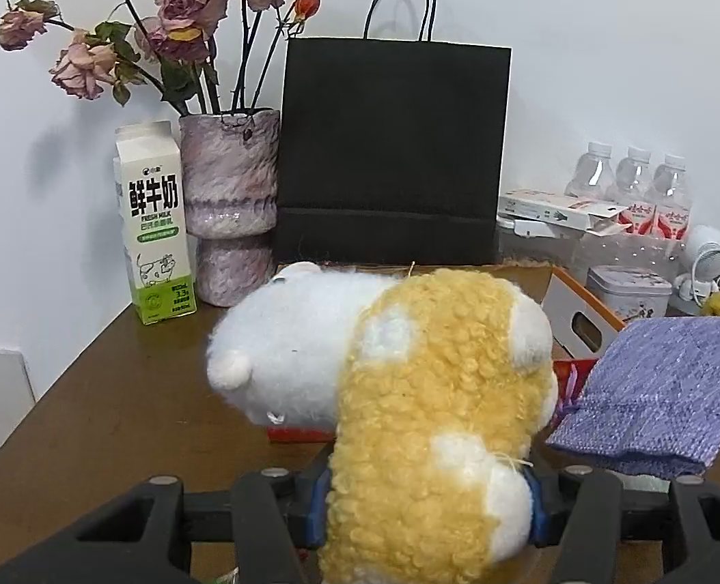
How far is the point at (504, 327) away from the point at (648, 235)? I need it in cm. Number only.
62.9
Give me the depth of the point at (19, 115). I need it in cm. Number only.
66.8
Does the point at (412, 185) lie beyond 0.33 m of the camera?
Yes.
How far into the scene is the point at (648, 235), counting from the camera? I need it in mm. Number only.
628
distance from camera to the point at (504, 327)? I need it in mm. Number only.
124
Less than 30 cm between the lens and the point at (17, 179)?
No.
